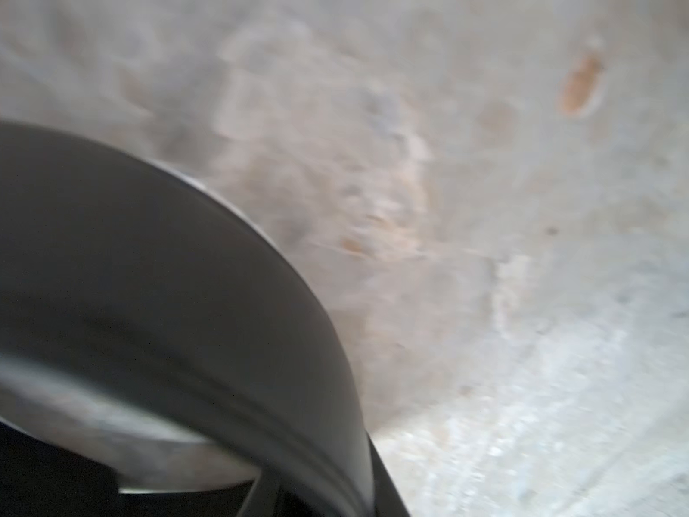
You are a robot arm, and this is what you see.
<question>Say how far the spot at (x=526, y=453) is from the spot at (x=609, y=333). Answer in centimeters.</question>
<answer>The distance is about 5.4 cm.</answer>
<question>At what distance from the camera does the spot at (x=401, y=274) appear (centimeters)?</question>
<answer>Roughly 7.5 cm from the viewpoint.</answer>
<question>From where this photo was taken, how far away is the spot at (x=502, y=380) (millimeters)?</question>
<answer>Somewhere near 96 mm.</answer>
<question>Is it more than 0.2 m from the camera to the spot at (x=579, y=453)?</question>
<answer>no</answer>
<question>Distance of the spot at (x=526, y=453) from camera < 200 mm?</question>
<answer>yes</answer>
